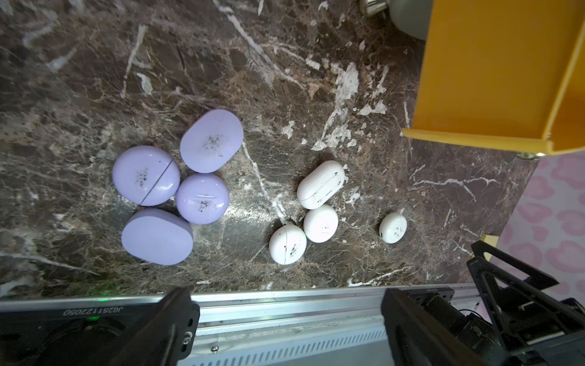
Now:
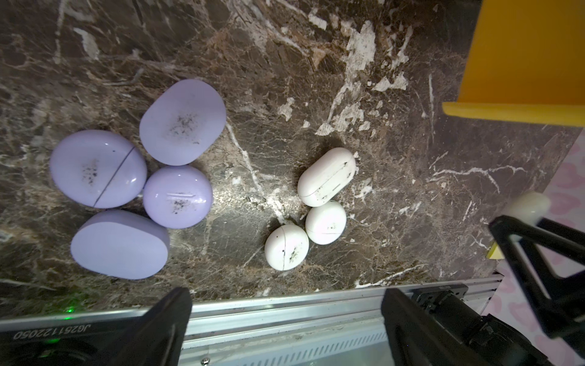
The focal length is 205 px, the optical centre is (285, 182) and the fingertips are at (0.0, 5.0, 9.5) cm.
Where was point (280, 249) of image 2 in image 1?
[282, 245]
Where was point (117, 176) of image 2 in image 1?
[160, 180]
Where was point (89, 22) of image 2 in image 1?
[147, 69]
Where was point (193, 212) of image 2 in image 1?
[214, 210]
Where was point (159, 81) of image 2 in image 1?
[193, 109]
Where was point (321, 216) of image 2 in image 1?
[317, 217]
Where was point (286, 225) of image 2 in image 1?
[287, 225]
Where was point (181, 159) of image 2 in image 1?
[208, 168]
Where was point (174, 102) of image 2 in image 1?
[207, 126]
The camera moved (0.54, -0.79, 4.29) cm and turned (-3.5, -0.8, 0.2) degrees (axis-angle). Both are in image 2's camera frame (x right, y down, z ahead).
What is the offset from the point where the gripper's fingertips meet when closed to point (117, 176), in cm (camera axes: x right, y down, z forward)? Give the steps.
Match in image 1: (160, 180)
Lens distortion: small
Corrected for the turn = (160, 180) rotated by (3.5, 0.8, -0.2) degrees = (164, 168)
Disparity in x = 164 - 117 = 47 px
Pixels from centre = 164 - 285 = -121 px
Depth = (focal length * move right - pixels from centre * move ahead) / disparity = (205 * 0.54 - (-121) * 4.29) / 47 = (110.7 - (-519.09)) / 47 = 629.79 / 47 = 13.4 cm
Right of the camera = (x - centre x) * depth / focal length = (117 - 285) * 13.4 / 205 = -11.0 cm
Down from the camera = (y - centre y) * depth / focal length = (176 - 182) * 13.4 / 205 = -0.4 cm
From the fingertips = (right, down, depth) - fingertips = (-11.0, -0.4, 13.4) - (0.0, 5.0, 9.5) = (-11.0, -5.4, 3.9) cm
Would closing now pinch that exact spot? no
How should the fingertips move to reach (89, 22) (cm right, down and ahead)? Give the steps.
Match in image 1: (147, 69)
Lens distortion: small
Corrected for the turn = (147, 69) rotated by (3.5, 0.8, -0.2) degrees = (146, 54)
Disparity in x = 146 - 89 = 57 px
Pixels from centre = 146 - 285 = -139 px
Depth = (focal length * move right - pixels from centre * move ahead) / disparity = (205 * 0.54 - (-139) * 4.29) / 57 = (110.7 - (-596.31)) / 57 = 707.01 / 57 = 12.4 cm
Right of the camera ~ -11.9 cm
Down from the camera ~ -9.1 cm
From the fingertips = (right, down, depth) - fingertips = (-11.9, -9.1, 12.4) - (0.0, 5.0, 9.5) = (-11.9, -14.1, 2.9) cm
Would closing now pinch that exact spot? no
